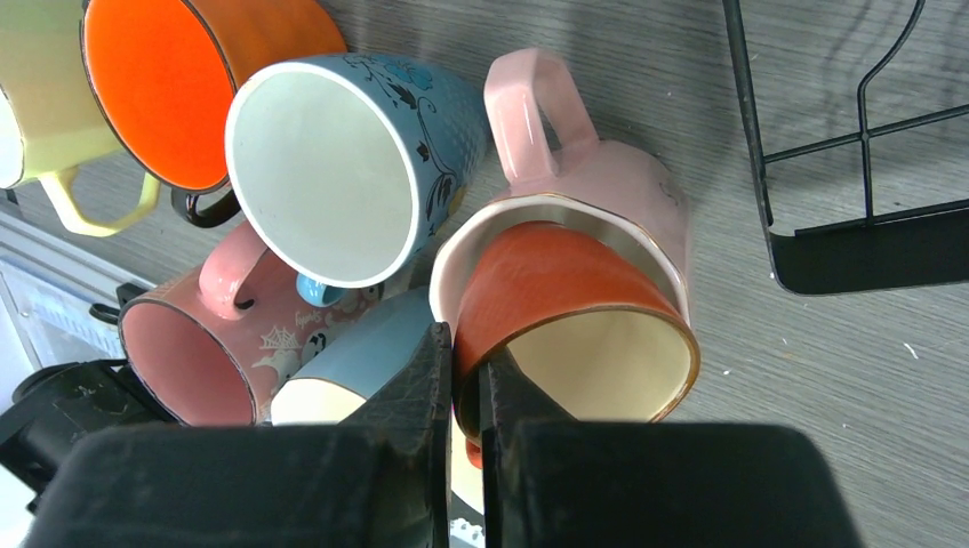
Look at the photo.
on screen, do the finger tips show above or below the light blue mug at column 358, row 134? In the 2D image, the finger tips are below the light blue mug at column 358, row 134.
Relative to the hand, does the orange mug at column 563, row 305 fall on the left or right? I'm going with right.
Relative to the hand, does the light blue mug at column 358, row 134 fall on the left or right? I'm going with left.
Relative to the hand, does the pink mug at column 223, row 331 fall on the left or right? I'm going with left.
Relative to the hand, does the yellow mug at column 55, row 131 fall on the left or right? I'm going with left.
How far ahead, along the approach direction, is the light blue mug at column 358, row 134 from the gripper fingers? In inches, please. 3 in from the fingertips.
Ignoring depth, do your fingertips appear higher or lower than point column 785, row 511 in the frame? In the frame, the fingertips appear higher than point column 785, row 511.
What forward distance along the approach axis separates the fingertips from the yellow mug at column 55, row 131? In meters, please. About 0.11 m, forward only.
